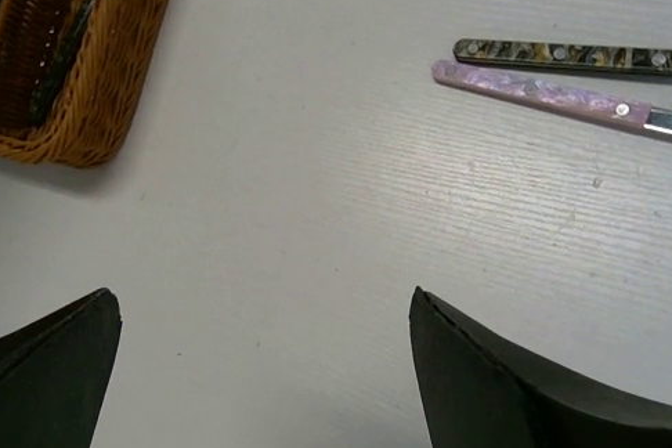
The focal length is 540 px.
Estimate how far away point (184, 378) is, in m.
0.372
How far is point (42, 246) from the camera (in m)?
0.443
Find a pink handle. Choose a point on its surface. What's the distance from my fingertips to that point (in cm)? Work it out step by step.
Where the fingertips would meet: at (263, 302), depth: about 14.9 cm
Pink handle: at (521, 89), depth: about 29.8 cm
Forward = object depth - fingertip depth = 29.8 - 14.9 = 14.9 cm
Right of the fingertips: about 13.6 cm
Down from the fingertips: about -10.1 cm
Straight-line distance = sqrt(forward^2 + right^2 + down^2) = sqrt(14.9^2 + 13.6^2 + (-10.1)^2) = 22.6 cm
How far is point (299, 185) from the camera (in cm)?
35.3
